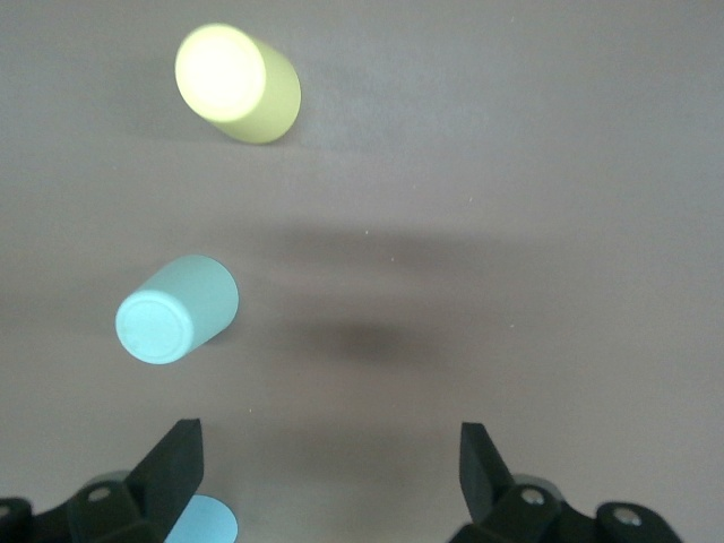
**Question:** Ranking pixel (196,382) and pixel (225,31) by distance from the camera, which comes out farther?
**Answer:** pixel (196,382)

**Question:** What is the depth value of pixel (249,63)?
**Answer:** 26.8 cm

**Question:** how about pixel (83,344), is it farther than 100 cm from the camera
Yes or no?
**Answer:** no

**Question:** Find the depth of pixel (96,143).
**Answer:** 36.1 cm

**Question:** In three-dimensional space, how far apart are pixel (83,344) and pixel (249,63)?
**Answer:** 30.4 cm

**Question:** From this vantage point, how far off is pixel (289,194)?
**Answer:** 36.9 cm

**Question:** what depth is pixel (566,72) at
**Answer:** 34.3 cm

